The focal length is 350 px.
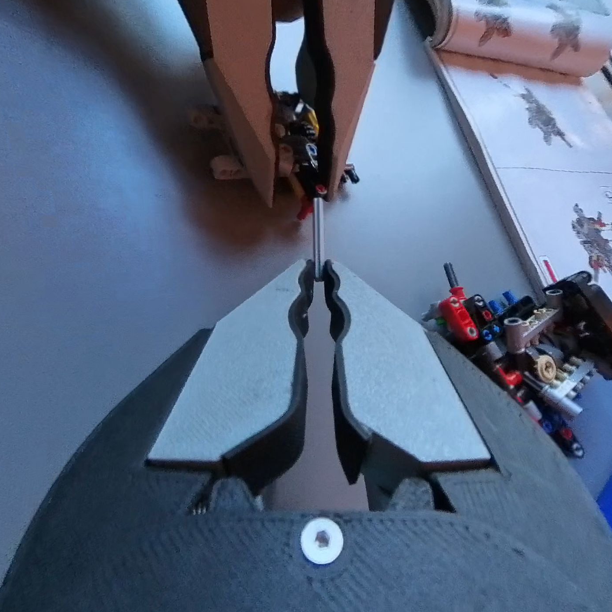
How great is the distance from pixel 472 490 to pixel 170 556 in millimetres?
48

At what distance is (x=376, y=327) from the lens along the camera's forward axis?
9.7 centimetres

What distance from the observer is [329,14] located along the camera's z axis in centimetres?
13.8

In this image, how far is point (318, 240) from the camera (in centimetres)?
15.2

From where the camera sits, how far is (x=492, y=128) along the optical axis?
0.269m

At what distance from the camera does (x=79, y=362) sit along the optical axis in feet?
0.465

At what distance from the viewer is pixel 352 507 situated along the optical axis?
15.0cm

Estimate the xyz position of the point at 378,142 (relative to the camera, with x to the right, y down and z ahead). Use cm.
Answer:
(4.9, -11.1, 23.3)

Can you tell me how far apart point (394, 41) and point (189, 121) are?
0.207 metres

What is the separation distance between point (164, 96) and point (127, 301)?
0.404 feet

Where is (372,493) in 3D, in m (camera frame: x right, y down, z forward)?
(0.028, 0.079, 0.150)

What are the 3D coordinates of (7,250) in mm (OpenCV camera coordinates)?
(-121, -23, 149)

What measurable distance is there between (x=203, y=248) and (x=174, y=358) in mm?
96

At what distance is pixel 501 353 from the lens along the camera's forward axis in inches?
6.74

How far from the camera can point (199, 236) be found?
174 mm

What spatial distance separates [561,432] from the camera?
0.159 meters

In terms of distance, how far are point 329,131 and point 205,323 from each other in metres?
0.104
